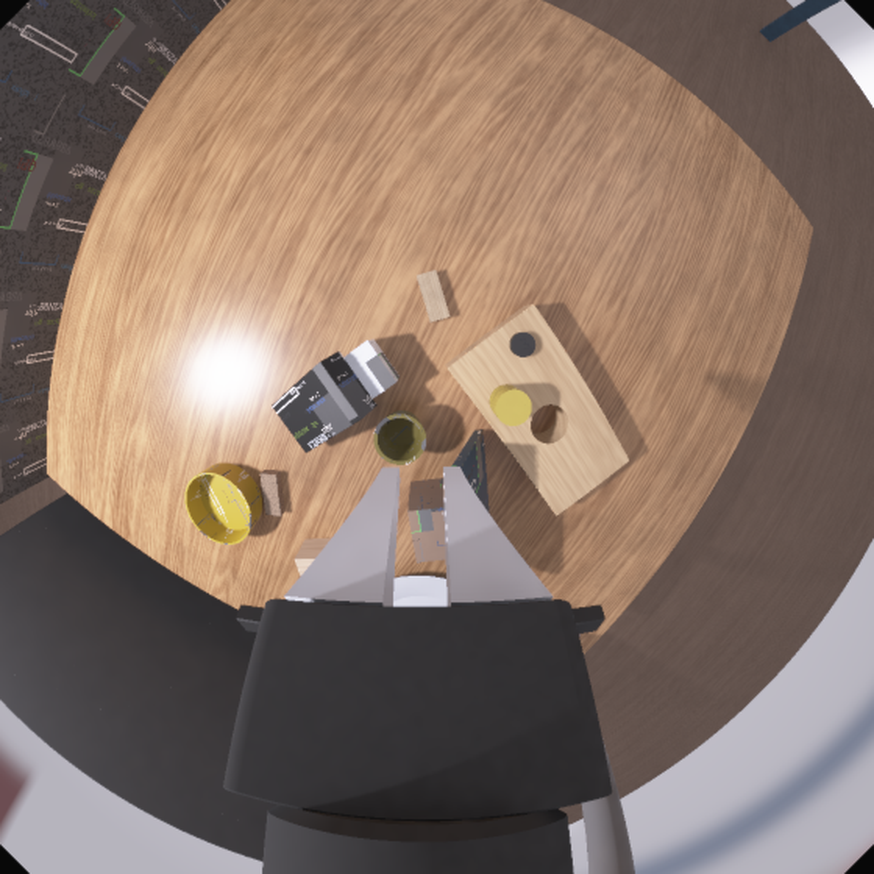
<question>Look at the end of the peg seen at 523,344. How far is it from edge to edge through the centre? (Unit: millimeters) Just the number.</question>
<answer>26</answer>
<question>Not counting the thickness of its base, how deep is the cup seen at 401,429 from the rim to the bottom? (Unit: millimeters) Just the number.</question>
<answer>40</answer>
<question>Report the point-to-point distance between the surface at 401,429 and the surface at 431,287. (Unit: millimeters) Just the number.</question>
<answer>165</answer>
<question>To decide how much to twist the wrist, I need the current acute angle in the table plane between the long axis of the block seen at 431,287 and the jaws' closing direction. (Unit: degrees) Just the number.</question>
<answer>74</answer>
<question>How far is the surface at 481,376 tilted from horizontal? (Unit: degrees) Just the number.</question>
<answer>0</answer>
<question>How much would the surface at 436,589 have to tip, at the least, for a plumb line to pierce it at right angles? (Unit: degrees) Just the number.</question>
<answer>15</answer>
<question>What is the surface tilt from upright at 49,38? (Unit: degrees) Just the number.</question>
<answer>0</answer>
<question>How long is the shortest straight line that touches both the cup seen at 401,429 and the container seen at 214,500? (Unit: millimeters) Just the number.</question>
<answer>182</answer>
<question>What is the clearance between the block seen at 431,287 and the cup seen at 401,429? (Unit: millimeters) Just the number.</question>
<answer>103</answer>
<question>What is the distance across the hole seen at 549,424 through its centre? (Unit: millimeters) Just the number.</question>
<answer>44</answer>
